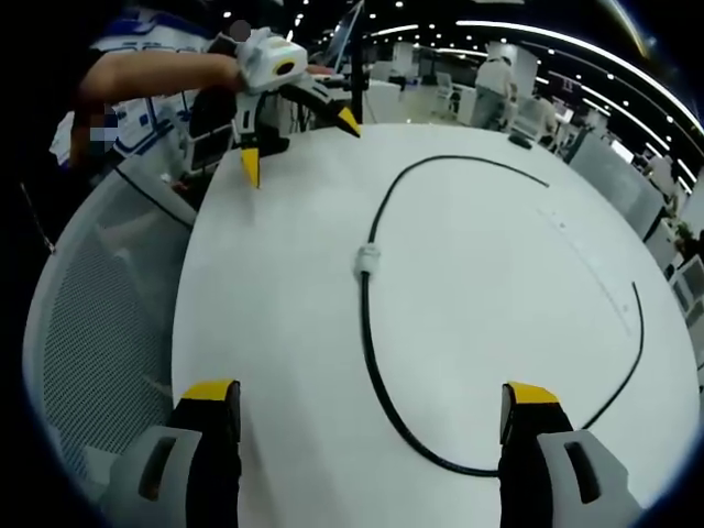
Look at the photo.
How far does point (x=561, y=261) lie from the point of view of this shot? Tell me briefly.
0.253 m, roughly.
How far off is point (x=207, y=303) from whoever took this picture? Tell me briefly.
0.207 m.
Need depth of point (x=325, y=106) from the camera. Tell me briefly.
Looks like 0.258 m.
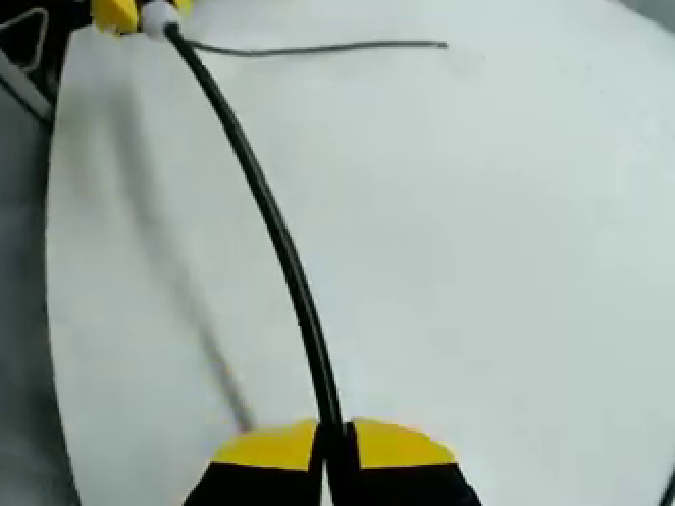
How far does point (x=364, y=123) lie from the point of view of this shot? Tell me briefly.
0.344 m, roughly.
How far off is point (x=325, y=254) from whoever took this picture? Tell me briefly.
0.251 m.
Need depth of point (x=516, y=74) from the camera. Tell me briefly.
Looks like 0.426 m.
